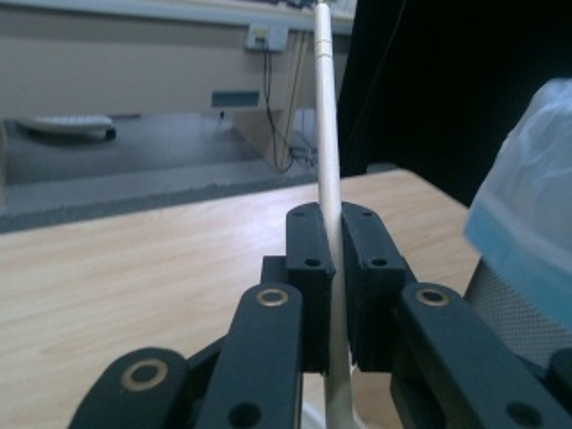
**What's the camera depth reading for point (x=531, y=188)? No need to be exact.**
Maybe 0.2 m.

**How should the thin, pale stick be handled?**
Hold it with a gentle but steady grip so it doesn't bend, snap or slip.

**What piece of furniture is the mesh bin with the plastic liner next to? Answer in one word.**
Table

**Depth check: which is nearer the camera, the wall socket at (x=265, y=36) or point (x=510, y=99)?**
That's point (x=510, y=99).

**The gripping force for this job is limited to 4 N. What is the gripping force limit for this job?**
4 N

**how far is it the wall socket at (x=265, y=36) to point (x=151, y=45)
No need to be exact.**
About 0.4 m.

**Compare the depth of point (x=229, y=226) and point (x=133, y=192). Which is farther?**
Point (x=133, y=192) is further.

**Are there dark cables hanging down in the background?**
Yes, dark cables hang down in the background.

